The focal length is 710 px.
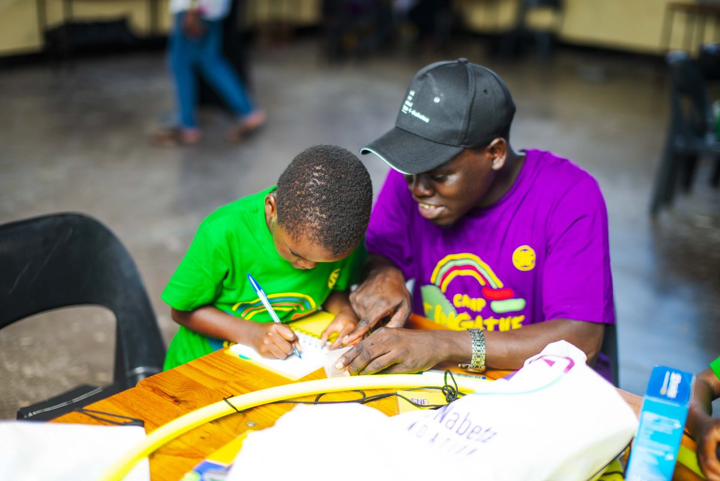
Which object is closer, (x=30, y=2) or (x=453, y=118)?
(x=453, y=118)

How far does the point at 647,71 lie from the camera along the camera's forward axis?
9531 mm

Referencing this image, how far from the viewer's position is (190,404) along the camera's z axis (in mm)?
1273

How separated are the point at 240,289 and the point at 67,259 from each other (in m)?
0.49

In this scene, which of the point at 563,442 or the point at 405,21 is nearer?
the point at 563,442

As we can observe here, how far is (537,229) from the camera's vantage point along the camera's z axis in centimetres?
169

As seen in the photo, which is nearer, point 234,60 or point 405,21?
point 234,60

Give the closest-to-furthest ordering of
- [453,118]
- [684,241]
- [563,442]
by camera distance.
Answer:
[563,442] < [453,118] < [684,241]

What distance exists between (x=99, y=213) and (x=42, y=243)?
263 cm

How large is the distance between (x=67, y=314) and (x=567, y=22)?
9.20 metres

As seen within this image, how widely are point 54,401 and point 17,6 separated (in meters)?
6.79

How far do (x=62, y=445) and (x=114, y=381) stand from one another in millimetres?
826

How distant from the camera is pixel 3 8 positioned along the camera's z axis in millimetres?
7129

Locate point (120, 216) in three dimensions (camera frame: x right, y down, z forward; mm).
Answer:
(-1428, -141, 4238)

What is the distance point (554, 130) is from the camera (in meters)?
6.51

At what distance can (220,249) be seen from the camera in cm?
155

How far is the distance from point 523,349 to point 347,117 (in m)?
5.32

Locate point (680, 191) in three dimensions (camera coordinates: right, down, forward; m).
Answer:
(2.34, -0.36, 5.19)

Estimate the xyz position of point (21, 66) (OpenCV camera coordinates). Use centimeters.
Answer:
(-357, -183, 749)

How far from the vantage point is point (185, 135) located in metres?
5.80

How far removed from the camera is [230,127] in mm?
6328

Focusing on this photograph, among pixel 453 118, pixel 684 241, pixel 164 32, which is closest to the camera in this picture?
pixel 453 118

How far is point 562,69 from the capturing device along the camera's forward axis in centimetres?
938
